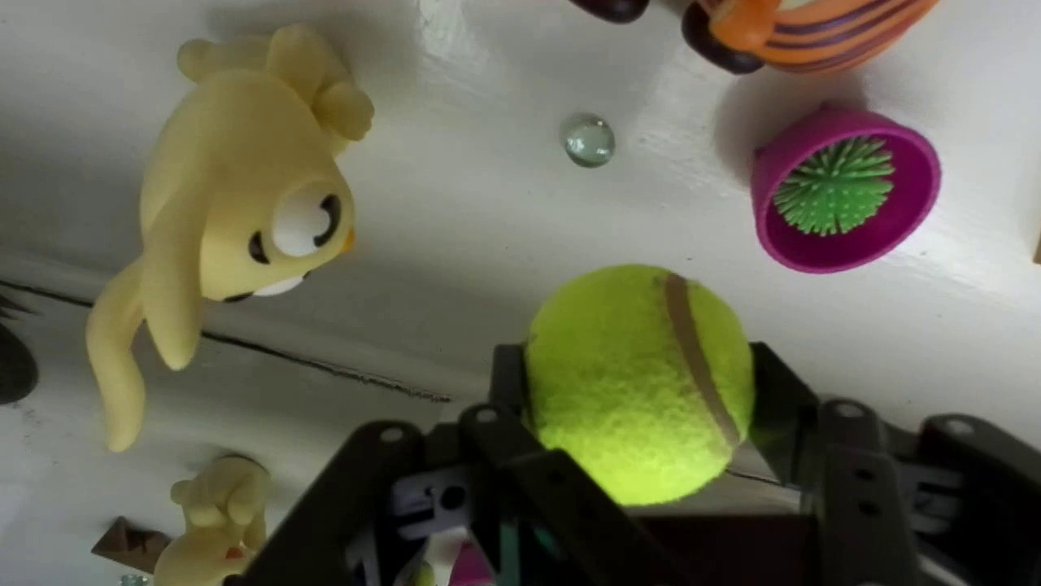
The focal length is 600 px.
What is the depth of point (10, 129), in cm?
23.1
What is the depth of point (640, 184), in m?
0.242
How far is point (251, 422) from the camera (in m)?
0.354
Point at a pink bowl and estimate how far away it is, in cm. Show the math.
Pixel: (811, 253)
Edges: (793, 124), (888, 251)
Size in pixels = √((888 − 793)² + (251 − 124)²) = 159 px
Physical size ≈ 5.8 cm
Distance from the camera = focal length × physical size / size in pixels = 600 × 5.8 / 159 = 21.9 cm
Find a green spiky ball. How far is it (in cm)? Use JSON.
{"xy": [833, 194], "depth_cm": 20.5}
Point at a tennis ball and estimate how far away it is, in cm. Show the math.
Pixel: (638, 352)
Edges: (545, 304), (733, 450)
Size in pixels = √((733 − 545)² + (450 − 304)²) = 238 px
Physical size ≈ 5.5 cm
Distance from the camera = focal length × physical size / size in pixels = 600 × 5.5 / 238 = 13.9 cm
